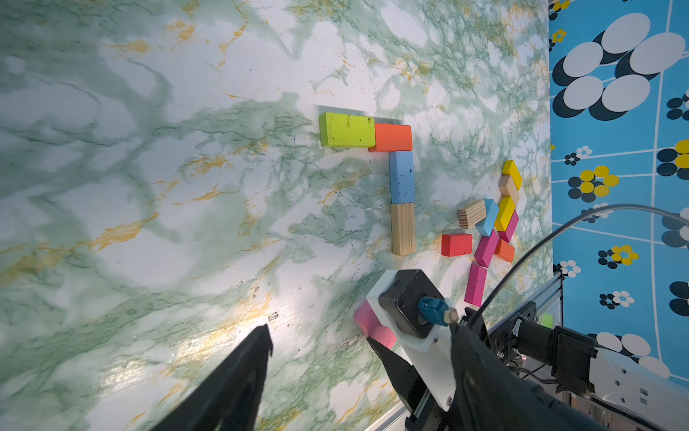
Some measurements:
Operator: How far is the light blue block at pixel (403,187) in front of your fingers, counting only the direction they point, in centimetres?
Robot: Approx. 20.9 cm.
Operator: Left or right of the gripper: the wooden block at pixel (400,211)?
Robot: right
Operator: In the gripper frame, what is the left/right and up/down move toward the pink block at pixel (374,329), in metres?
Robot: The sideways and vertical offset from the gripper's axis to the pink block at pixel (374,329) is 0.021 m right and 0.150 m down.
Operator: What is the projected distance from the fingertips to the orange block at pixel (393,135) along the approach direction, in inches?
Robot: 8.8 in in the pointing direction.
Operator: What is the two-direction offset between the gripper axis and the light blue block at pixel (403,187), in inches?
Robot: You'd move 2.3 in right and 1.2 in down.
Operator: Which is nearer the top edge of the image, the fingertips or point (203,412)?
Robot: The fingertips are nearer the top of the image than point (203,412).
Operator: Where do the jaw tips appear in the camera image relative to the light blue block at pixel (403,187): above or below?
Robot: The jaw tips appear below the light blue block at pixel (403,187) in the camera image.
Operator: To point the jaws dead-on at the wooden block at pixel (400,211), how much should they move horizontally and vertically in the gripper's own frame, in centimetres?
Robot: The gripper should go 5.5 cm right and 5.4 cm down.
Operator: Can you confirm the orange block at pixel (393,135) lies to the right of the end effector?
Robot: Yep
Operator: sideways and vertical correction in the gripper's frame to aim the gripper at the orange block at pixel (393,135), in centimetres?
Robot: To center the orange block at pixel (393,135) on the tool axis, the gripper moves 4.5 cm right and 2.5 cm up.
